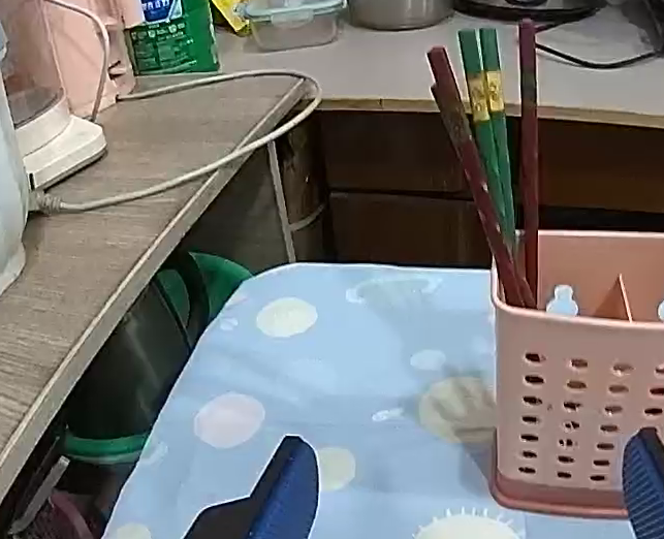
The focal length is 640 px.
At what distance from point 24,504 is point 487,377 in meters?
0.506

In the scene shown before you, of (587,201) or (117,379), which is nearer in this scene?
(117,379)

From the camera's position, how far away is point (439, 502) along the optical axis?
0.336m

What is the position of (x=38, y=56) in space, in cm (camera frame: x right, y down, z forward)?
(-33.6, -23.0, 62.7)

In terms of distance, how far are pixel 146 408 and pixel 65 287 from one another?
281mm

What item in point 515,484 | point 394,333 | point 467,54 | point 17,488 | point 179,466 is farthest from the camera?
point 17,488

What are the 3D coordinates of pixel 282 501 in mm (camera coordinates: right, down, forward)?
(-9, 37, 99)

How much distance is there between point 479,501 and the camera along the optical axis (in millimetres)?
332

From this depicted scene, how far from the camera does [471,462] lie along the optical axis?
35.5cm

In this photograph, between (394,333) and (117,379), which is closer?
(394,333)

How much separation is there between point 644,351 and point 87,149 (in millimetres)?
539

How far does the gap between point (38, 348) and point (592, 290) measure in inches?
13.69

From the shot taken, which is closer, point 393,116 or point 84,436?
point 84,436

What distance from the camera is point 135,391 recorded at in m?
0.675

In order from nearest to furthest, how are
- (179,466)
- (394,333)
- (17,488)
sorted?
(179,466) → (394,333) → (17,488)

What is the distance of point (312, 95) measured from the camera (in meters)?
0.739

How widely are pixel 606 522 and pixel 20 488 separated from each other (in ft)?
1.907

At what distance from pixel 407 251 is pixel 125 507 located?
67.7cm

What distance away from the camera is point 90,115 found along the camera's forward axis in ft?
2.272

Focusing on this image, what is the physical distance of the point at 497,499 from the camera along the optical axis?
330mm

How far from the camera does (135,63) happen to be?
798 millimetres

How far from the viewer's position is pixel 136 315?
654mm

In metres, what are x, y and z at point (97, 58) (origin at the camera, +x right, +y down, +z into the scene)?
(-0.284, -0.241, 0.683)
